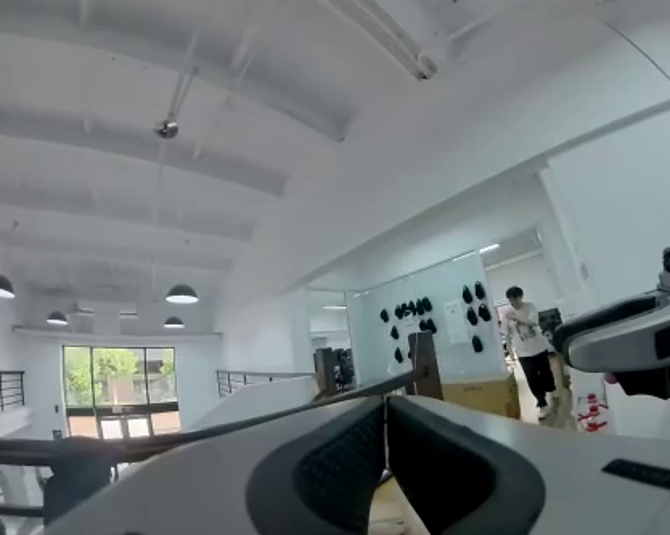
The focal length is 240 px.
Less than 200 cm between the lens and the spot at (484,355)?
no

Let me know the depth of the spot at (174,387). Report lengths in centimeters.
Looks like 593.0 cm.

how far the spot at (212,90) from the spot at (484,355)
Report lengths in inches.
~179.7 in

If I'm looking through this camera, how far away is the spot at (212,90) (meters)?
2.105 m.

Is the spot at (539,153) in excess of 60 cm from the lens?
yes

